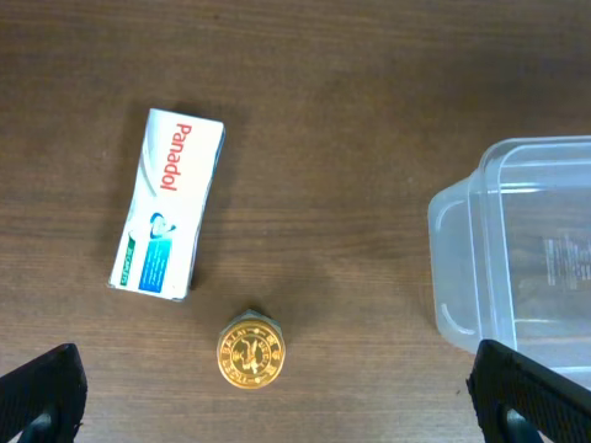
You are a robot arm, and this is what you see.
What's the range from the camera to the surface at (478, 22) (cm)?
33.3 centimetres

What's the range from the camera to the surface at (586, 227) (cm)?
31.8 centimetres

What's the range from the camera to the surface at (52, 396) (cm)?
8.0 centimetres

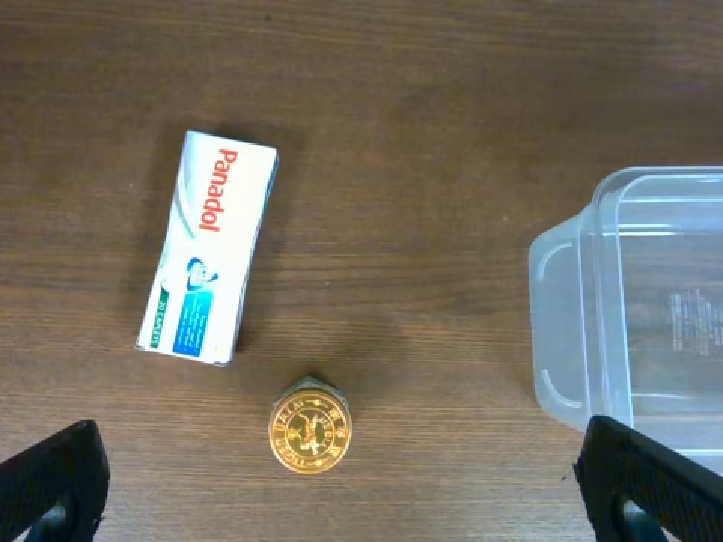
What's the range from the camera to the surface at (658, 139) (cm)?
32.5 centimetres

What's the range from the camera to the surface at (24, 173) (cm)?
28.4 centimetres

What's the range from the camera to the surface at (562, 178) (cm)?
31.5 centimetres

